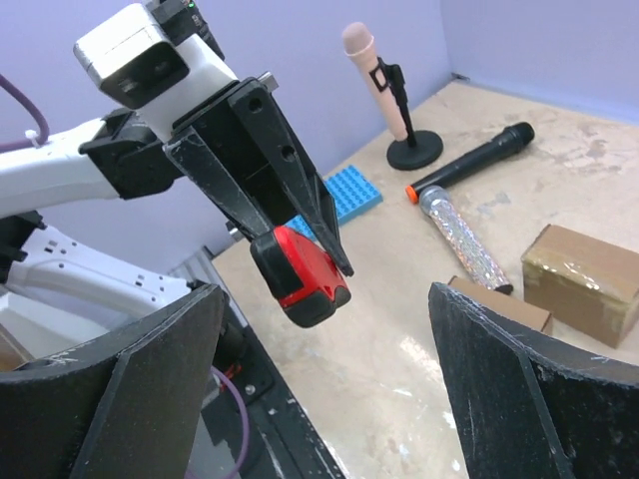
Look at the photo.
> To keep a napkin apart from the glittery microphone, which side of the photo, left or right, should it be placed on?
left
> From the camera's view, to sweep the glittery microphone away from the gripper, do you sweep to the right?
yes
